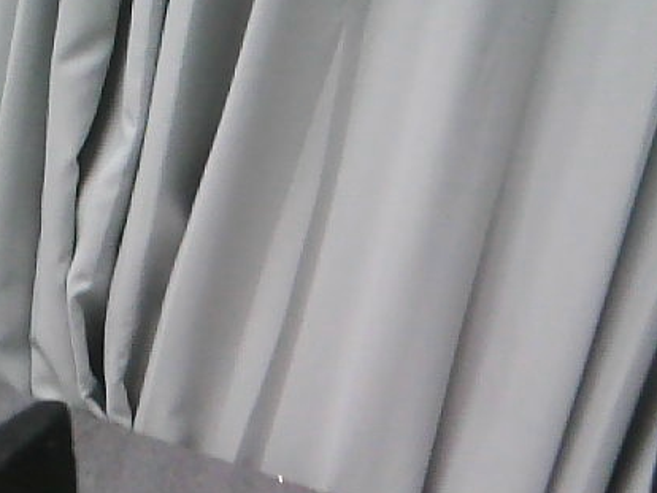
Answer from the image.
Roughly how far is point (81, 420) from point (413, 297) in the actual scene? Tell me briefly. Roughly 34.4 cm in a straight line.
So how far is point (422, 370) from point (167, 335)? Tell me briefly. Roughly 24.0 cm in a straight line.
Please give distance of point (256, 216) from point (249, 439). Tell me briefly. About 23.0 cm.
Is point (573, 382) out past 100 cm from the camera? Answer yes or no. no
